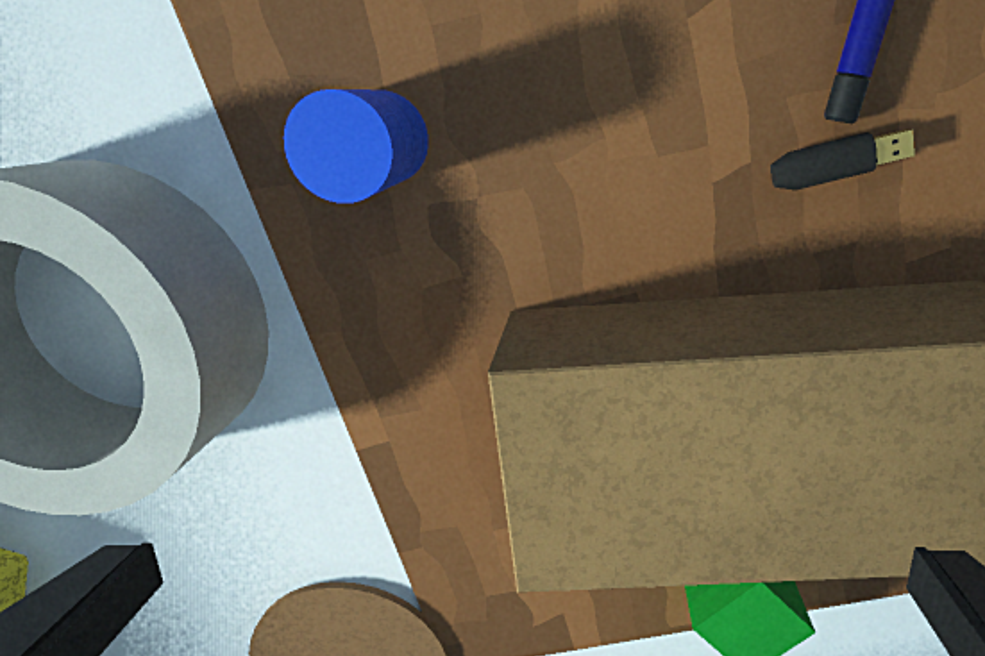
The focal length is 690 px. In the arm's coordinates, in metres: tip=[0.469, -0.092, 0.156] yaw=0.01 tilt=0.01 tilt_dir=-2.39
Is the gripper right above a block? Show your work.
Block: at (749, 621)
Spot straight below the gripper: (569, 268)
Gap right in the image ≈ 0.068 m
Gap up in the image ≈ -0.127 m
Image right, in the arm's axes = (cos(yaw), sin(yaw)) = (cos(0.01), sin(0.01)) = (1.000, 0.010)
Image up, in the arm's axes = (-sin(yaw), cos(yaw)) = (-0.010, 1.000)
Move = gap right · image right + gap up · image up = 0.068 · (1.000, 0.010) + (-0.127) · (-0.010, 1.000) = (0.069, -0.126) m
Target = tip + move = (0.469, -0.092) + (0.069, -0.126) = (0.538, -0.218) m
Distance to move = √(0.069² + (-0.126)²) = 0.144 m
Lined up (within 0.02 m)? 0.144 ≥ 0.02, so no
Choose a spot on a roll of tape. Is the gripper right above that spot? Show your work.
Roll of tape: at (167, 313)
Spot straight below the gripper: (569, 268)
Gap right in the image ≈ -0.117 m
Gap up in the image ≈ -0.003 m
Image right, in the arm's axes = (cos(yaw), sin(yaw)) = (cos(0.01), sin(0.01)) = (1.000, 0.010)
Image up, in the arm's axes = (-sin(yaw), cos(yaw)) = (-0.010, 1.000)
Move = gap right · image right + gap up · image up = -0.117 · (1.000, 0.010) + (-0.003) · (-0.010, 1.000) = (-0.117, -0.004) m
Target = tip + move = (0.469, -0.092) + (-0.117, -0.004) = (0.352, -0.096) m
Distance to move = √((-0.117)² + (-0.004)²) = 0.117 m
Lined up (within 0.02 m)? 0.117 ≥ 0.02, so no
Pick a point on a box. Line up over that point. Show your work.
Box: at (782, 435)
Spot straight below the gripper: (569, 268)
Gap right in the image ≈ 0.063 m
Gap up in the image ≈ -0.035 m
Image right, in the arm's axes = (cos(yaw), sin(yaw)) = (cos(0.01), sin(0.01)) = (1.000, 0.010)
Image up, in the arm's axes = (-sin(yaw), cos(yaw)) = (-0.010, 1.000)
Move = gap right · image right + gap up · image up = 0.063 · (1.000, 0.010) + (-0.035) · (-0.010, 1.000) = (0.063, -0.034) m
Target = tip + move = (0.469, -0.092) + (0.063, -0.034) = (0.532, -0.126) m
Distance to move = √(0.063² + (-0.034)²) = 0.072 m
Lined up to begin with (within 0.02 m)? 0.072 ≥ 0.02, so no
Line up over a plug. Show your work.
Plug: at (841, 159)
Spot straight below the gripper: (569, 268)
Gap right in the image ≈ 0.085 m
Gap up in the image ≈ 0.037 m
Image right, in the arm's axes = (cos(yaw), sin(yaw)) = (cos(0.01), sin(0.01)) = (1.000, 0.010)
Image up, in the arm's axes = (-sin(yaw), cos(yaw)) = (-0.010, 1.000)
Move = gap right · image right + gap up · image up = 0.085 · (1.000, 0.010) + 0.037 · (-0.010, 1.000) = (0.085, 0.038) m
Target = tip + move = (0.469, -0.092) + (0.085, 0.038) = (0.554, -0.054) m
Distance to move = √(0.085² + 0.038²) = 0.093 m
Lined up to begin with (within 0.02 m)? 0.093 ≥ 0.02, so no
